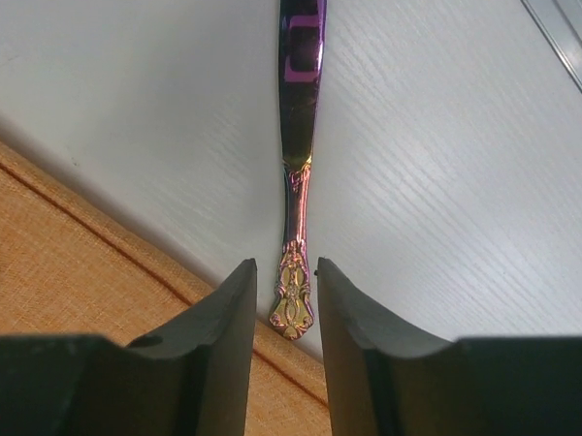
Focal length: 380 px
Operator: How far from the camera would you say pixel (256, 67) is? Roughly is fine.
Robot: 7 inches
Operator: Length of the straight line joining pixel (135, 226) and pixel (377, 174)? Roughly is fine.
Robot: 5 inches
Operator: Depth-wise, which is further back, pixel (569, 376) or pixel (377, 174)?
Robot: Pixel (377, 174)
